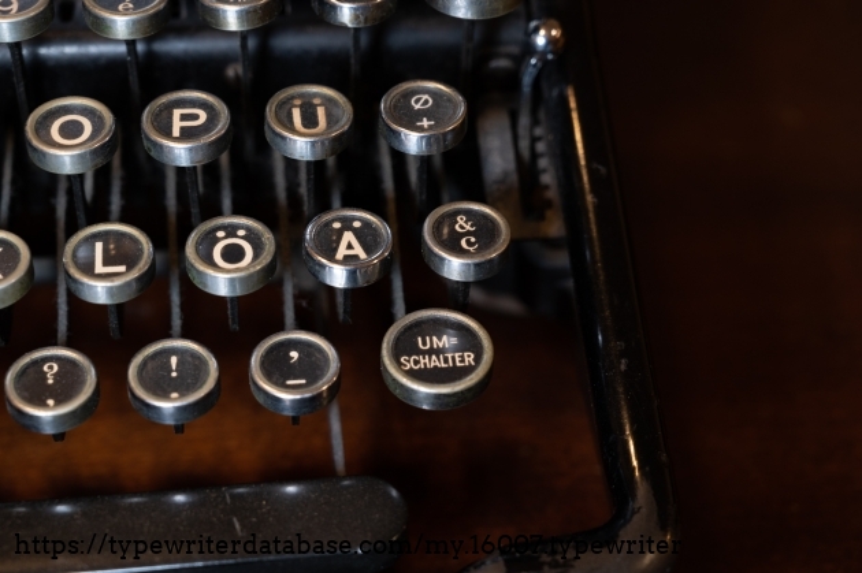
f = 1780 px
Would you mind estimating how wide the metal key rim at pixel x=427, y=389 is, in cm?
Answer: 1.8 centimeters
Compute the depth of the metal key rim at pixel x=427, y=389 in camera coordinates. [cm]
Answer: 27.6 centimeters
